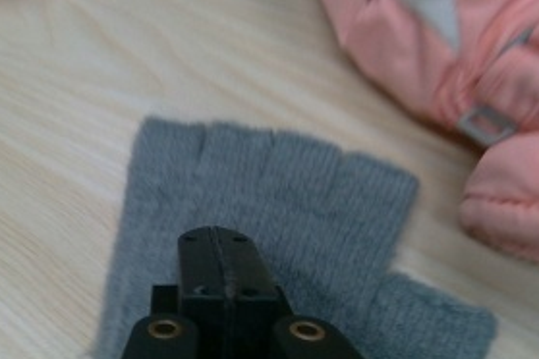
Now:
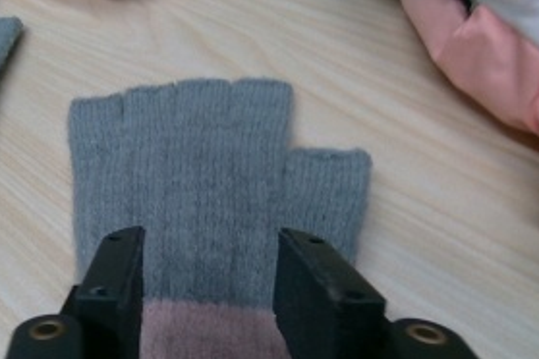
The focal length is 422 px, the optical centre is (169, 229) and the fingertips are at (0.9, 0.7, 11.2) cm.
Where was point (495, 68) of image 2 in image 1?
[398, 55]
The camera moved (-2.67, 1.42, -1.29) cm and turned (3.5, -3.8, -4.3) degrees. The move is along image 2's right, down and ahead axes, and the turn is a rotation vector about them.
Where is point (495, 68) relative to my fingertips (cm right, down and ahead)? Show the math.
In image 1: (398, 55)
Lens distortion: small
Without the rotation = (398, 55) rotated by (-3.5, 3.8, 4.3) degrees = (442, 97)
Disparity in x = 442 - 495 = -53 px
Pixels from centre = 442 - 169 = 273 px
Depth = (focal length * move right - pixels from centre * move ahead) / disparity = (422 * (-2.67) - 273 * (-1.29)) / (-53) = (-1126.74 - (-352.17)) / (-53) = -774.57 / (-53) = 14.6 cm
Right of the camera: about 11.4 cm
Down from the camera: about -5.7 cm
Offset = (right, down, depth) - fingertips = (11.4, -5.7, 14.6) - (0.9, 0.7, 11.2) = (10.5, -6.4, 3.4) cm
Is that point where the fingertips would close? no
